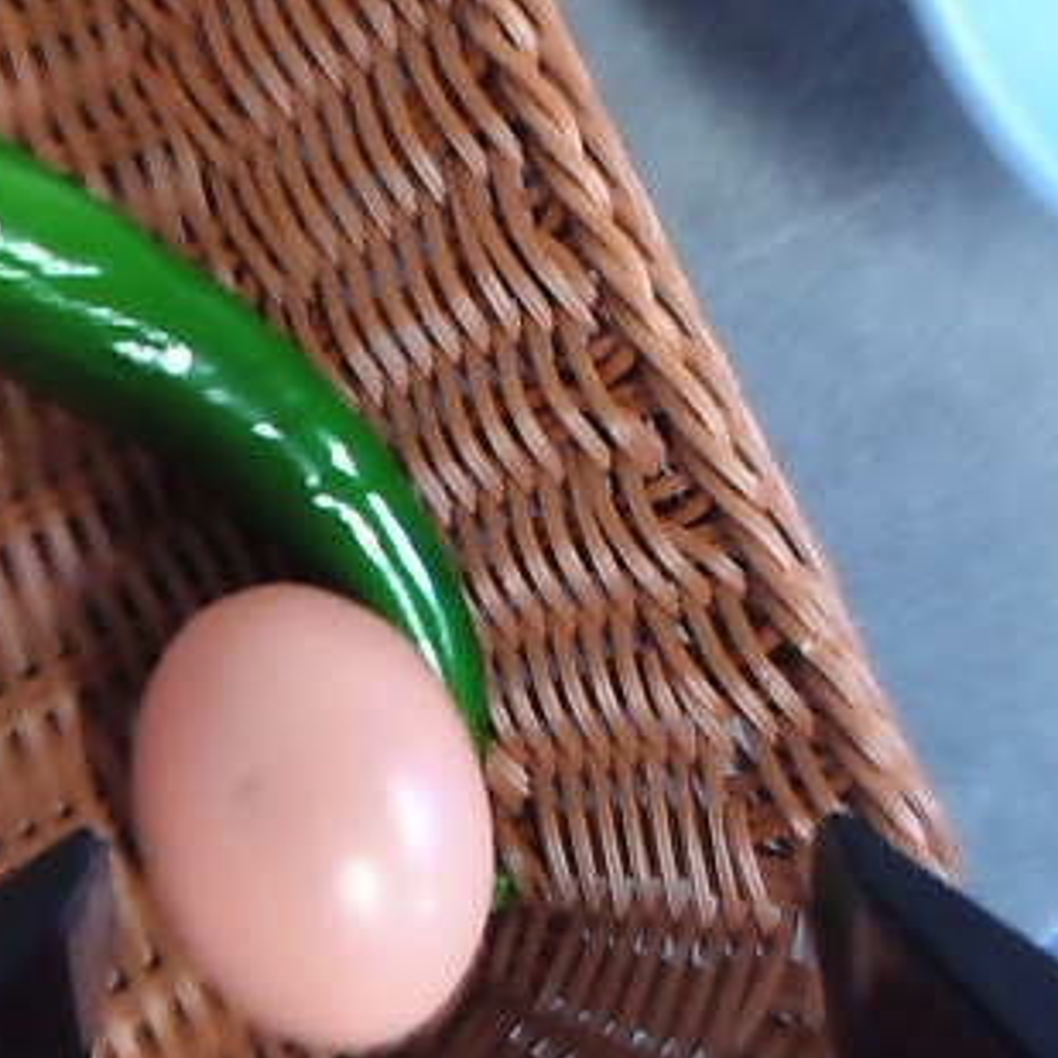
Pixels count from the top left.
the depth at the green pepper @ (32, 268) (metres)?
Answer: around 0.19 m
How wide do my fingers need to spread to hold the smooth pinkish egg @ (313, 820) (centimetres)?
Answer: around 4 cm
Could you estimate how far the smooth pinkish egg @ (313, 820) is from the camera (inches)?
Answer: around 7 in
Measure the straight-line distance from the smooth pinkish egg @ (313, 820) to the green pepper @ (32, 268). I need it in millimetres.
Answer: around 76 mm
